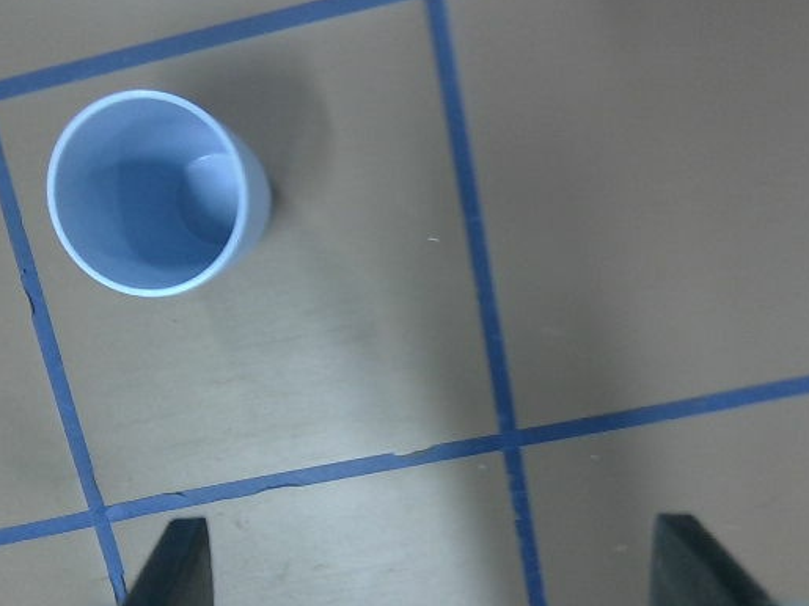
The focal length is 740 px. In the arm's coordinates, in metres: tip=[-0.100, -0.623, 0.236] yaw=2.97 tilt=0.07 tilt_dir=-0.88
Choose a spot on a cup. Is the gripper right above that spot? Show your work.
Cup: pixel (156, 193)
Going straight down, the gripper lands at: (431, 348)
Gap right in the image ≈ -0.139 m
Gap up in the image ≈ 0.086 m
Image right, in the arm's axes = (cos(yaw), sin(yaw)) = (cos(2.97), sin(2.97)) = (-0.985, 0.171)
Image up, in the arm's axes = (-sin(yaw), cos(yaw)) = (-0.171, -0.985)
Move = gap right × image right + gap up × image up = -0.139 × (-0.985, 0.171) + 0.086 × (-0.171, -0.985) = (0.122, -0.108) m
Target = tip + move = (-0.100, -0.623) + (0.122, -0.108) = (0.022, -0.731) m
Distance to move = √(0.122² + (-0.108)²) = 0.163 m
Lined up (within 0.02 m)? 0.163 ≥ 0.02, so no
